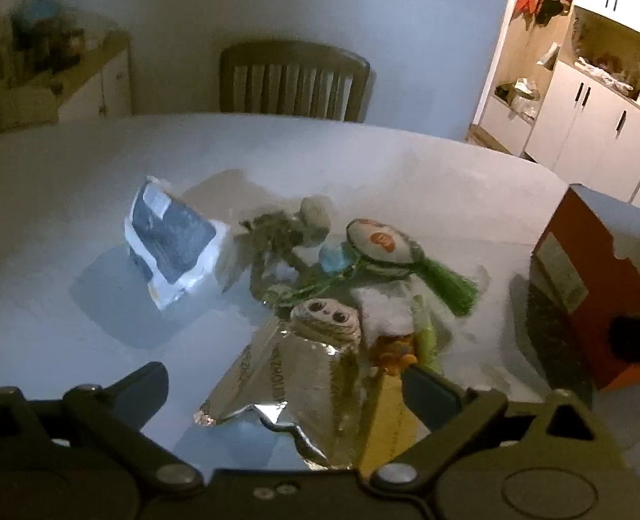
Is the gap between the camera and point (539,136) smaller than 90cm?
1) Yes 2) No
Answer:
2) No
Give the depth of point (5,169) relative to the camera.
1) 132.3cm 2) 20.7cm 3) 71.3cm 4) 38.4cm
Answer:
4) 38.4cm
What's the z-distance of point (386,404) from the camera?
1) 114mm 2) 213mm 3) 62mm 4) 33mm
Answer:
2) 213mm
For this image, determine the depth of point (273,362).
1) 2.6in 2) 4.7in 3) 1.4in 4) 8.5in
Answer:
4) 8.5in
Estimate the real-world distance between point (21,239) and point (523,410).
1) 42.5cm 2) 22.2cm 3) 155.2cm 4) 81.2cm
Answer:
1) 42.5cm
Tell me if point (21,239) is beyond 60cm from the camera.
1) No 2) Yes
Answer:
1) No
